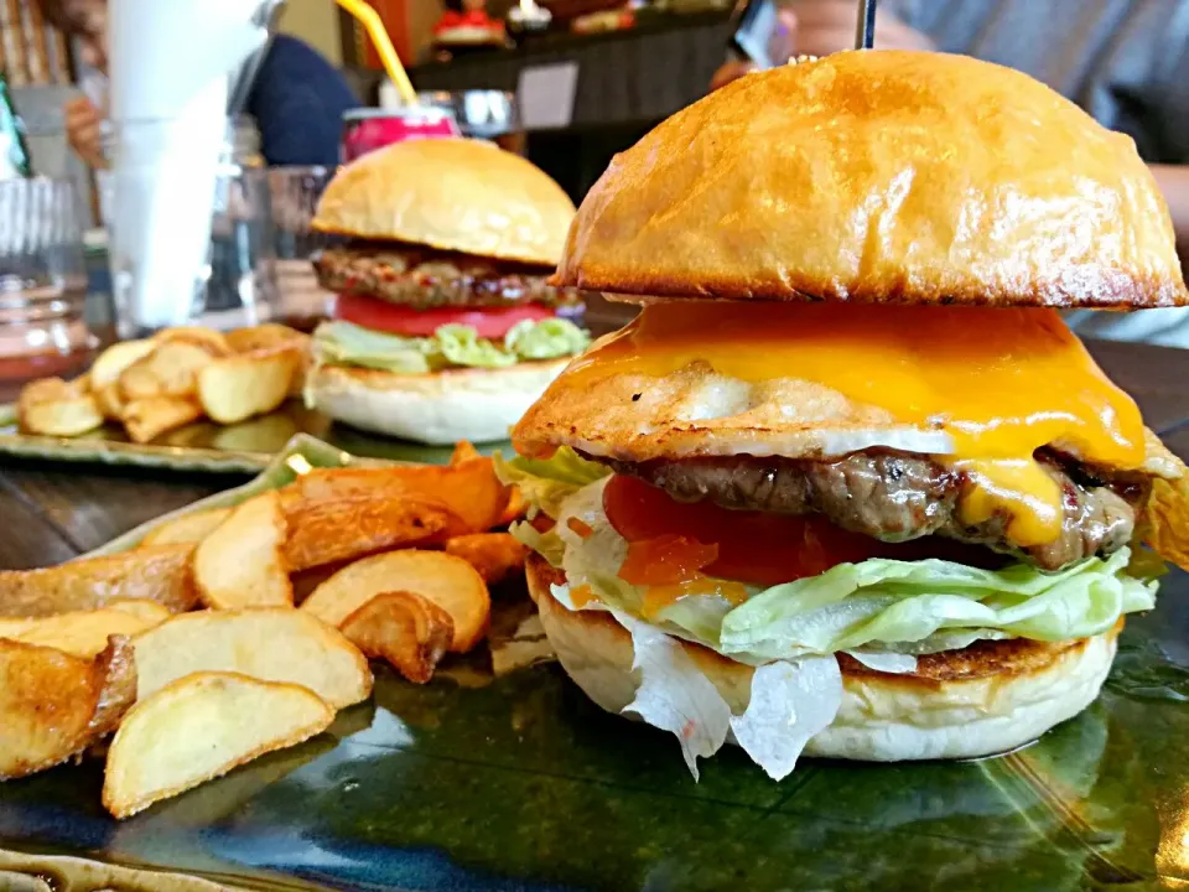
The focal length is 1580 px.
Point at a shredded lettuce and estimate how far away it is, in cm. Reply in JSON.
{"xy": [799, 618], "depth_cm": 29.2}
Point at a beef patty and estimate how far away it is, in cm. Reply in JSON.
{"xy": [898, 499], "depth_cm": 28.2}
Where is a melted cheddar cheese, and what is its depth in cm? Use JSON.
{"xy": [913, 385], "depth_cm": 28.5}
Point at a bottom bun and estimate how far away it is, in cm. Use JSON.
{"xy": [875, 704], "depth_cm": 29.3}
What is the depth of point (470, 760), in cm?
30.8
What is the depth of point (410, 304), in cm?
54.4
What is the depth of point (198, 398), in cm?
54.6
